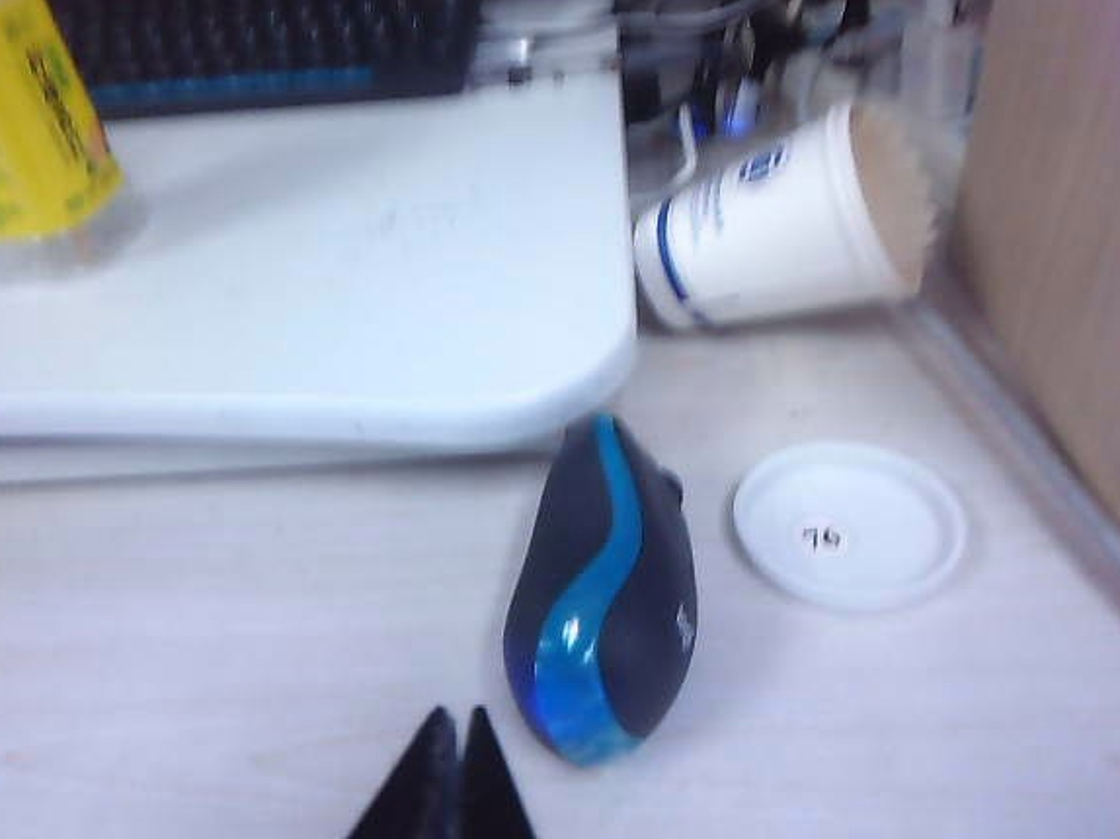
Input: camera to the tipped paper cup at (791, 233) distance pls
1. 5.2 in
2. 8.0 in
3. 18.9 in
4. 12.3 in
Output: 4.
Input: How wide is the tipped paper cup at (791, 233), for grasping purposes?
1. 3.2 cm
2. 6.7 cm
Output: 2.
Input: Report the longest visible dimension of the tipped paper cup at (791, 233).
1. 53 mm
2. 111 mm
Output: 2.
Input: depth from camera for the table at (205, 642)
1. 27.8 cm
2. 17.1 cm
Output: 1.
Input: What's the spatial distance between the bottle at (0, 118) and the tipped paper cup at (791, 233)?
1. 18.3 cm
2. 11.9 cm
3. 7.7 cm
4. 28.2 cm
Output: 4.
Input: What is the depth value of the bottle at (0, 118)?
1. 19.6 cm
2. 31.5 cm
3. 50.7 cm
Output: 2.
